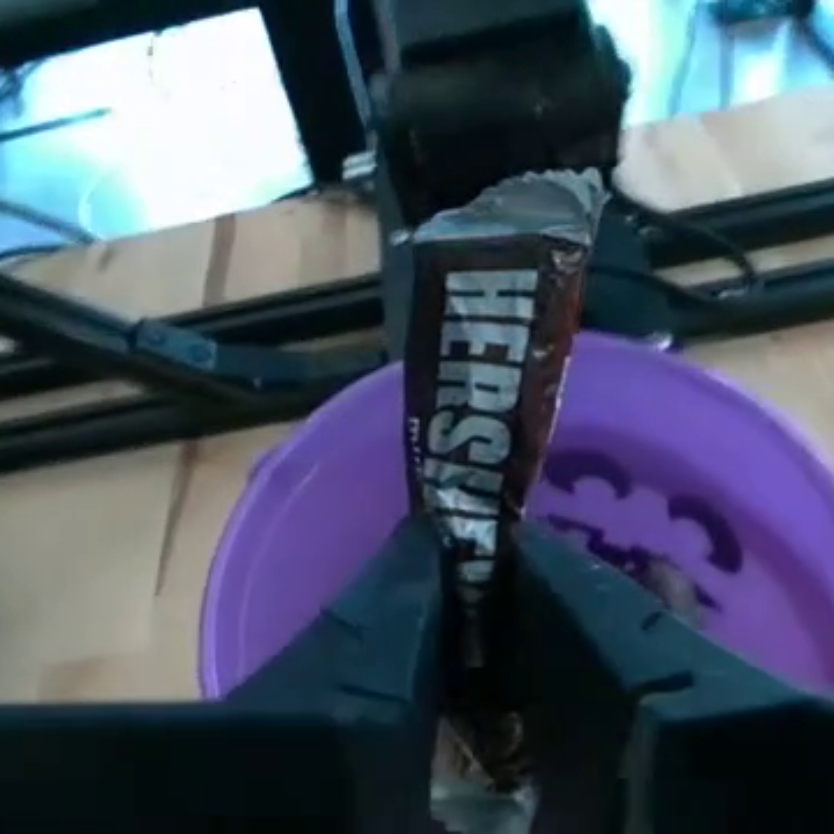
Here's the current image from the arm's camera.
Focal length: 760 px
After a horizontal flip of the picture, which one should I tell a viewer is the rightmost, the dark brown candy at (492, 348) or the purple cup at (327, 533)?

the purple cup

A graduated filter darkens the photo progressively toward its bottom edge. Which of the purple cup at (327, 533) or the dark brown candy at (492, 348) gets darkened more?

the purple cup

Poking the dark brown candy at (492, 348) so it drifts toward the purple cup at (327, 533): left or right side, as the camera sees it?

right

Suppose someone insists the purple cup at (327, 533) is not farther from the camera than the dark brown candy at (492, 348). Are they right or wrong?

wrong

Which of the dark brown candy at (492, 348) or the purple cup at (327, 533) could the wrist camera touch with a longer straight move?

the purple cup

